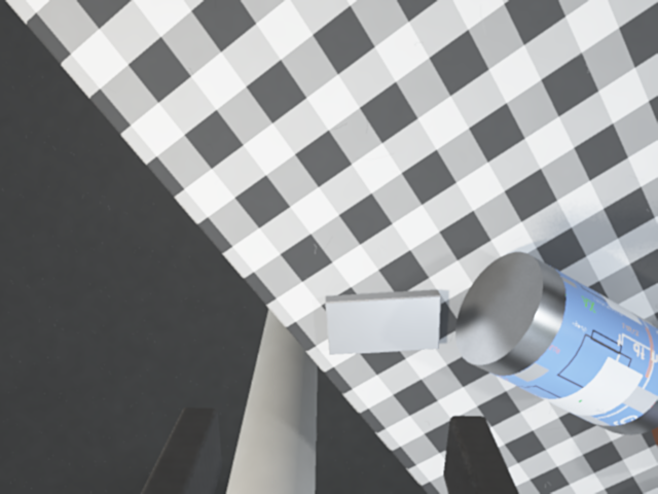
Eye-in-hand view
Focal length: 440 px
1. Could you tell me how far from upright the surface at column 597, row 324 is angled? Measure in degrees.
46 deg.
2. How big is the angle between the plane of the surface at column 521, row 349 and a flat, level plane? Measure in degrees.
6 deg.
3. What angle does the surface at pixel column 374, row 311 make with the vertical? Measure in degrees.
90 deg.
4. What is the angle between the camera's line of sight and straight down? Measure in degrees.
22 deg.
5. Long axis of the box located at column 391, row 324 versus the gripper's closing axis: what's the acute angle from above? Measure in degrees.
4 deg.
